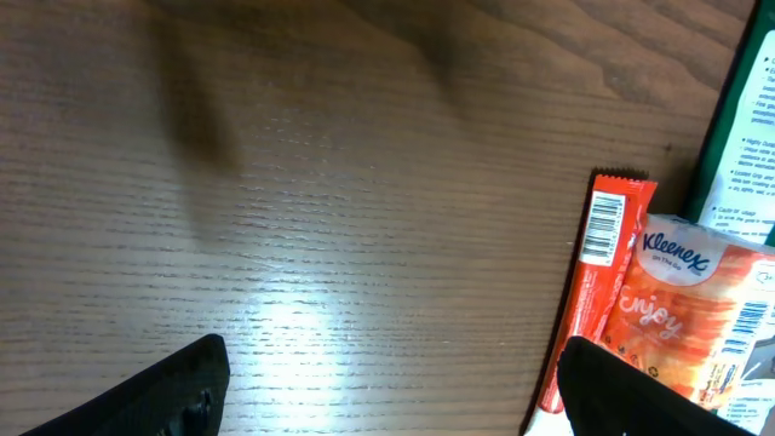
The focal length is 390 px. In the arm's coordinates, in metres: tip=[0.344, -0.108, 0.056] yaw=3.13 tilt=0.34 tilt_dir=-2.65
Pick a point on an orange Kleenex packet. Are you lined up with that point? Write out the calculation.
Orange Kleenex packet: pixel (693, 308)
Where the gripper would land: (338, 256)
Offset right in the picture ≈ 0.144 m
Offset up in the picture ≈ -0.024 m
Picture right, in the arm's axes = (cos(yaw), sin(yaw)) = (cos(3.13), sin(3.13)) = (-1.000, 0.012)
Picture up, in the arm's axes = (-sin(yaw), cos(yaw)) = (-0.012, -1.000)
Move = offset right · picture right + offset up · picture up = 0.144 · (-1.000, 0.012) + (-0.024) · (-0.012, -1.000) = (-0.144, 0.026) m
Target = tip + move = (0.344, -0.108) + (-0.144, 0.026) = (0.200, -0.082) m
Length of the move = √((-0.144)² + 0.026²) = 0.146 m
Lined up (within 0.02 m)? 0.146 ≥ 0.02, so no
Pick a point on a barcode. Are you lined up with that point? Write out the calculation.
Barcode: pixel (607, 206)
Where the gripper would land: (338, 256)
Offset right in the picture ≈ 0.121 m
Offset up in the picture ≈ 0.014 m
Picture right, in the arm's axes = (cos(yaw), sin(yaw)) = (cos(3.13), sin(3.13)) = (-1.000, 0.012)
Picture up, in the arm's axes = (-sin(yaw), cos(yaw)) = (-0.012, -1.000)
Move = offset right · picture right + offset up · picture up = 0.121 · (-1.000, 0.012) + 0.014 · (-0.012, -1.000) = (-0.121, -0.013) m
Target = tip + move = (0.344, -0.108) + (-0.121, -0.013) = (0.223, -0.121) m
Length of the move = √((-0.121)² + (-0.013)²) = 0.122 m
Lined up (within 0.02 m)? 0.122 ≥ 0.02, so no
